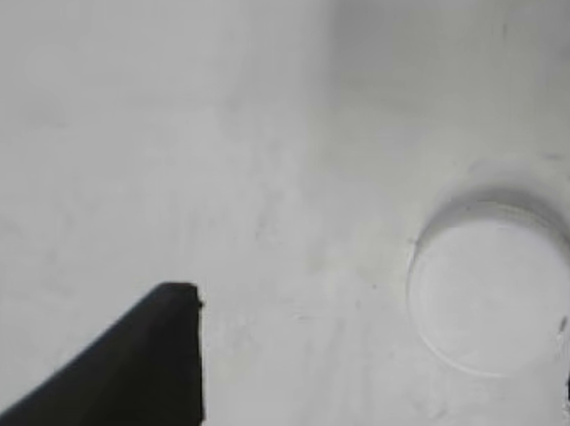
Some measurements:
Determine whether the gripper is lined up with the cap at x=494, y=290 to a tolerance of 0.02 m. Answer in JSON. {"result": false}
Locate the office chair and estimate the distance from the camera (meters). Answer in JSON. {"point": null, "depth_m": null}
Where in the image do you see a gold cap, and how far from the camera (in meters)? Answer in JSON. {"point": null, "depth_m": null}
